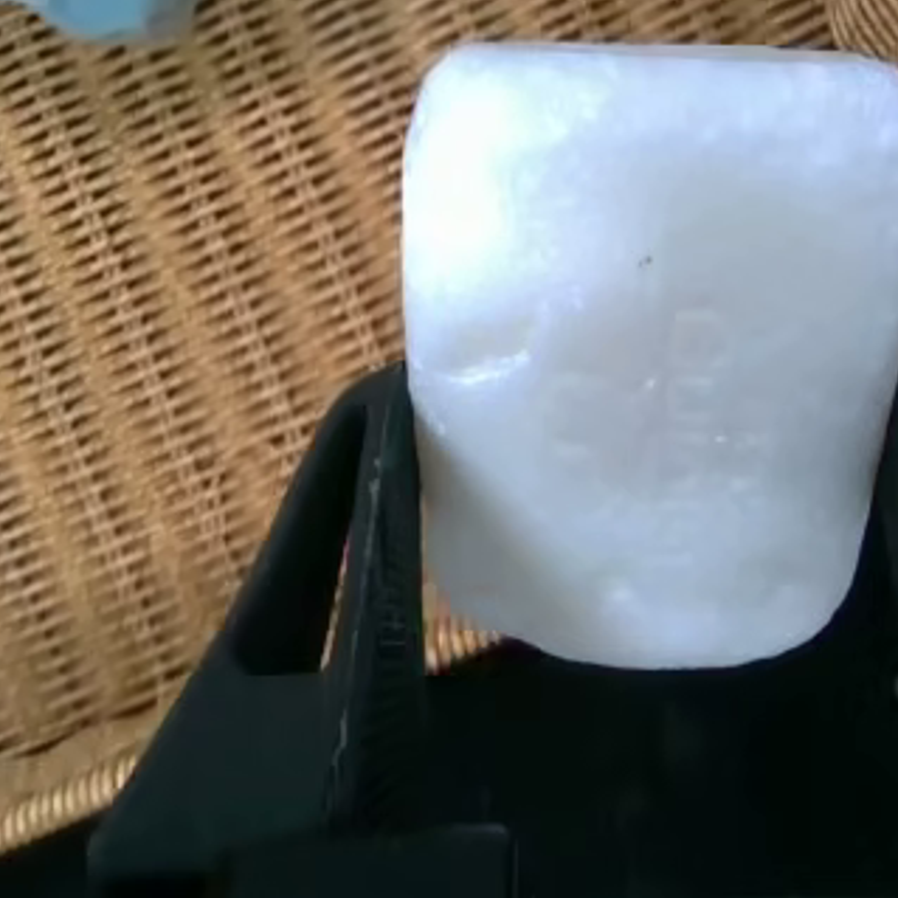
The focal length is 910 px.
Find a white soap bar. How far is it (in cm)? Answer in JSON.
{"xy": [671, 192], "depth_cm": 9.9}
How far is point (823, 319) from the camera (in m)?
0.10
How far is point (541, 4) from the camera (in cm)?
24.9
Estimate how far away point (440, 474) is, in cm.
11.6
